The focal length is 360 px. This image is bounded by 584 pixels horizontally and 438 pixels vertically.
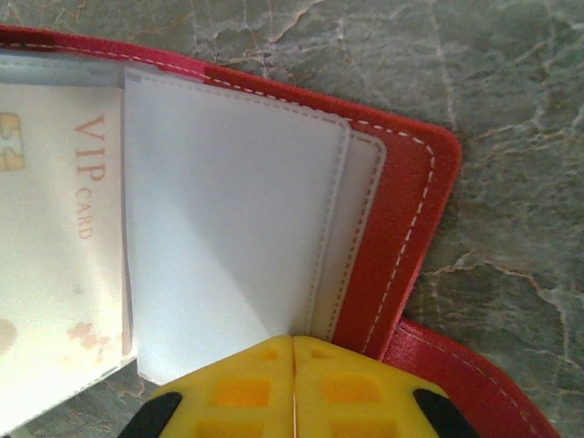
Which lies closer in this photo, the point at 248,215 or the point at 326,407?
the point at 326,407

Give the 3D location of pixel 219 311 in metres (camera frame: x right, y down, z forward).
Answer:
(-0.019, 0.025, 0.096)

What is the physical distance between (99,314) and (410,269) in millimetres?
85

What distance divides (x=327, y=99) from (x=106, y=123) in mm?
53

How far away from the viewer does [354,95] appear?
0.231ft

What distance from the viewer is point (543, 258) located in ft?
0.20

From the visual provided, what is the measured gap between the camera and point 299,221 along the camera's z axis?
7.8 cm

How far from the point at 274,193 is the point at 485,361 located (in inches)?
2.19

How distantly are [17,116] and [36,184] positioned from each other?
1.4 cm

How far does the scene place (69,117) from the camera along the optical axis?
0.08m

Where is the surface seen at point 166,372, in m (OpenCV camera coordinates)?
(-0.040, 0.050, 0.116)

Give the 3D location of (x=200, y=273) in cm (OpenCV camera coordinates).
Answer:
(-2.4, 1.4, 9.5)

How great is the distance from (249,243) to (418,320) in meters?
0.04

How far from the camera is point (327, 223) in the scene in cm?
7.5

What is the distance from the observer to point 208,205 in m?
0.09

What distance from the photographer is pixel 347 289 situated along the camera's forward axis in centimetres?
7.8

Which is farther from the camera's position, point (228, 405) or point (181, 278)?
point (181, 278)

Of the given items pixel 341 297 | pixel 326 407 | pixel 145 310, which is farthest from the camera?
pixel 145 310

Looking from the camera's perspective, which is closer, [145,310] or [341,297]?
[341,297]

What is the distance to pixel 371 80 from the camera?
0.223 ft

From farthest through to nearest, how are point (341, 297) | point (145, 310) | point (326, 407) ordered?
point (145, 310), point (341, 297), point (326, 407)

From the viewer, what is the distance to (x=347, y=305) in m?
0.08
